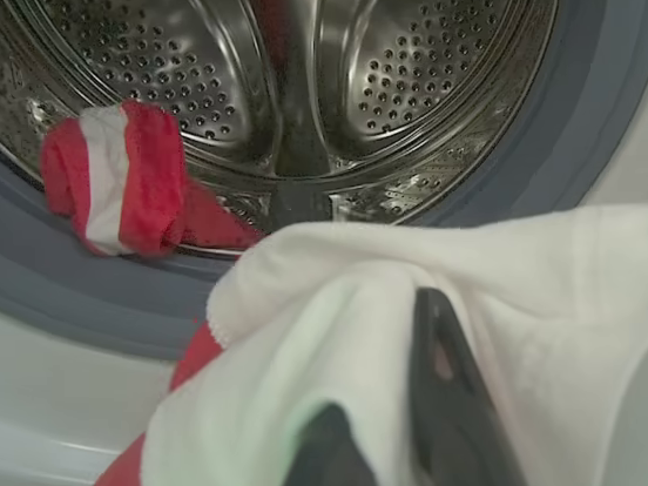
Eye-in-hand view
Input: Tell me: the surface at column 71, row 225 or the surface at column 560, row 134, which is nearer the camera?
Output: The surface at column 560, row 134
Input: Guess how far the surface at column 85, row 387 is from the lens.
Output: About 11.7 in
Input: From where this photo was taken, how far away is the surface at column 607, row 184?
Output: About 9.1 in
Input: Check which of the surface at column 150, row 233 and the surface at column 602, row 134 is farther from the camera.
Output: The surface at column 150, row 233
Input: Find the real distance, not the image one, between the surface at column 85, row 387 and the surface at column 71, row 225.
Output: About 3.1 in
